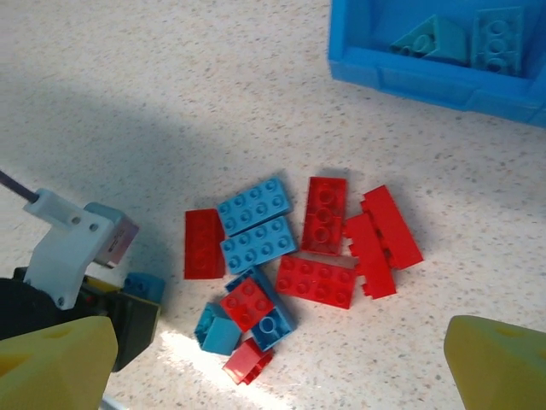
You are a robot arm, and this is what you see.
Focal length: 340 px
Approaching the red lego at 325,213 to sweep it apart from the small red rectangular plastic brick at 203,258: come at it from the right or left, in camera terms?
left

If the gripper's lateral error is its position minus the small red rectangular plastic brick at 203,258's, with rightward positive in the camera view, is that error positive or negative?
positive

